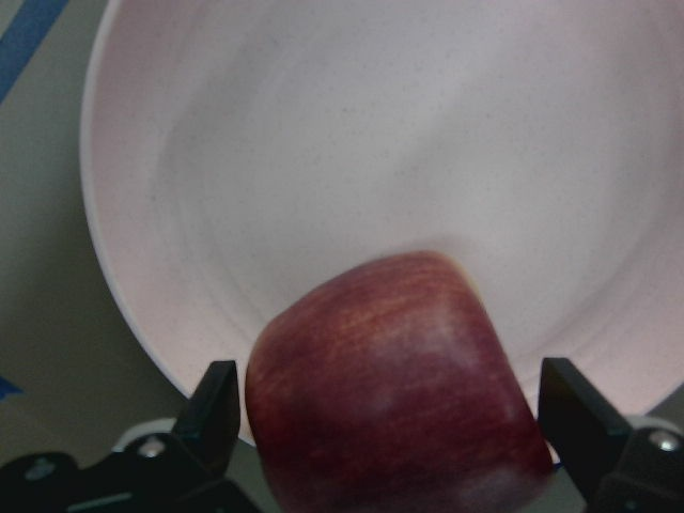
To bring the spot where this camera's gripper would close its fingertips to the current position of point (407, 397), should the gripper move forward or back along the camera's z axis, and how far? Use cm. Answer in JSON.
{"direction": "back", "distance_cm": 4.3}

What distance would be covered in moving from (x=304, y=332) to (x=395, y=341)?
25 millimetres

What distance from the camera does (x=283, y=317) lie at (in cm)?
14.0

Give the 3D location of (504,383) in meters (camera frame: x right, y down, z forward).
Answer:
(0.036, 0.030, 0.118)

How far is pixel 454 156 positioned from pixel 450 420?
0.082 m

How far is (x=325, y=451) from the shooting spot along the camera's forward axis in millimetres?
119

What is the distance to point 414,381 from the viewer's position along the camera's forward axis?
0.382 feet

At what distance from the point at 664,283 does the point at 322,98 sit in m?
0.122

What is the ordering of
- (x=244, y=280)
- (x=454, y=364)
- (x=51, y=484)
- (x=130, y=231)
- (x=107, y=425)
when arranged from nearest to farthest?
1. (x=51, y=484)
2. (x=454, y=364)
3. (x=130, y=231)
4. (x=244, y=280)
5. (x=107, y=425)

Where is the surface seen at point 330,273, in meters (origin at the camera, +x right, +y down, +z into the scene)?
(-0.007, 0.006, 0.166)

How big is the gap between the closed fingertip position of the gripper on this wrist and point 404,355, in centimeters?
4.4

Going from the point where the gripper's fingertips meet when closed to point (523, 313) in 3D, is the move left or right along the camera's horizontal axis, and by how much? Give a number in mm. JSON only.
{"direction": "right", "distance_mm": 48}

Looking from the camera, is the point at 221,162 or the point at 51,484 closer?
the point at 51,484

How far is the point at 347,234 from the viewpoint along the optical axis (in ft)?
0.535

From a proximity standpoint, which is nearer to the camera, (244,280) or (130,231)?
(130,231)

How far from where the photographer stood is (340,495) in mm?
119

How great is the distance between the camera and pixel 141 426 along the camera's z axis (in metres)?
0.150

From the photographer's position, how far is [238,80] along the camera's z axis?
0.147 meters

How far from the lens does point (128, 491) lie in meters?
0.088

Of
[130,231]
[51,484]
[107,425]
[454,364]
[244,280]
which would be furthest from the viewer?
[107,425]

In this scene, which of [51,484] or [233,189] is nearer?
[51,484]

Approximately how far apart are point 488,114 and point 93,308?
148 millimetres

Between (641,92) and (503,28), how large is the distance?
4.6 cm

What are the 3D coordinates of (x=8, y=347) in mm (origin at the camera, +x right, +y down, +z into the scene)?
(-123, 34, 179)

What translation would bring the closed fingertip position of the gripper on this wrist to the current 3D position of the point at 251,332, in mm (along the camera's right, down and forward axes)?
(-45, -12, 8)

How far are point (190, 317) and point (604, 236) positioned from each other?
5.36 inches

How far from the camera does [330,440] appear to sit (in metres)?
0.118
